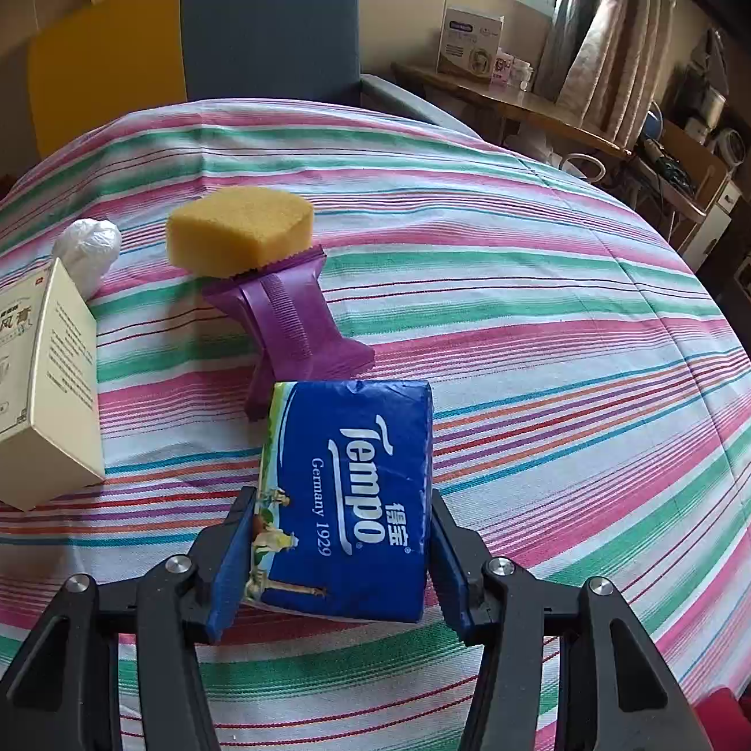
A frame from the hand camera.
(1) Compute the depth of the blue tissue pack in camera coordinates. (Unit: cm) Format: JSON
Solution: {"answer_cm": 9.4}
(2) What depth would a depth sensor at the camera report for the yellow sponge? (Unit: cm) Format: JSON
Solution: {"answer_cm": 13.2}
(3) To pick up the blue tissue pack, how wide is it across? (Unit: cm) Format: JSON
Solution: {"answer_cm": 4.9}
